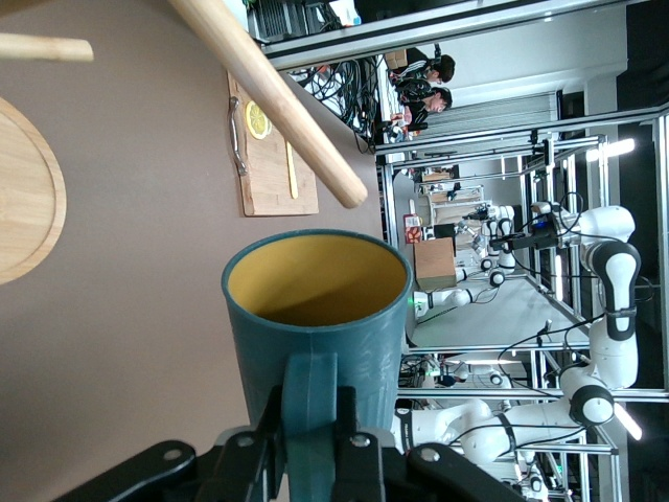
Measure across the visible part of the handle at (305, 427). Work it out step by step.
True size ≈ 1.6 cm
Endpoints: (282, 427), (332, 427)
Size in pixels = 332 − 282 = 50 px
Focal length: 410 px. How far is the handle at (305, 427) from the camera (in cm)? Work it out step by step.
Distance = focal length × true size ÷ size in pixels = 410 × 1.6 ÷ 50 = 13.1 cm
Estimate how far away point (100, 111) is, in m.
0.374
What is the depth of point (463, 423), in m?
1.212
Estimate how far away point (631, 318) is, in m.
1.019
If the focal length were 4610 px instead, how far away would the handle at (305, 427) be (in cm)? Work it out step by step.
Distance = focal length × true size ÷ size in pixels = 4610 × 1.6 ÷ 50 = 147.5 cm
